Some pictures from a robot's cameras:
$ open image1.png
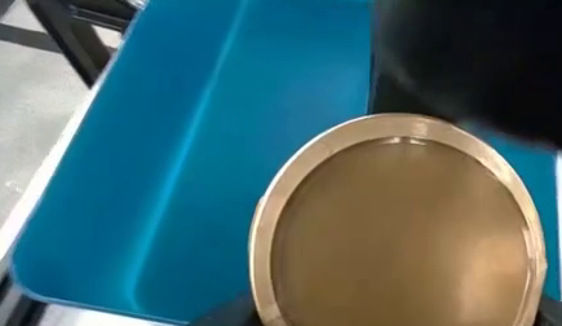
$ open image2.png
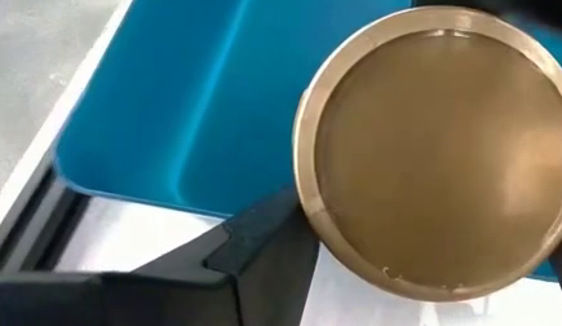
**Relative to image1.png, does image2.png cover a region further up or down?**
Down.

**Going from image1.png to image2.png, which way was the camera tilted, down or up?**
Down.

